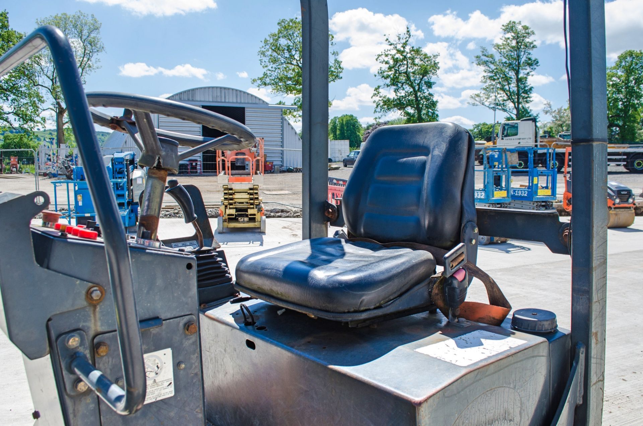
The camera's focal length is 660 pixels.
How far from the camera would you say the black control lever at (185, 205) is, in m?
1.62 m

Which is the far one, the fuel cap at (534, 321) or pixel (110, 226)?
The fuel cap at (534, 321)

As seen in the photo, which lies farther from the camera: pixel (204, 242) or pixel (183, 360)?
Pixel (204, 242)

Tell me the distance from the viewpoint to the seat cushion at (336, 273). Use m.
1.47 m

What distance is the steering wheel at (167, 110) from the camera at, in m?
1.34 m

Compute the depth of pixel (310, 294) in camera coordinates. Use m.
1.46 m

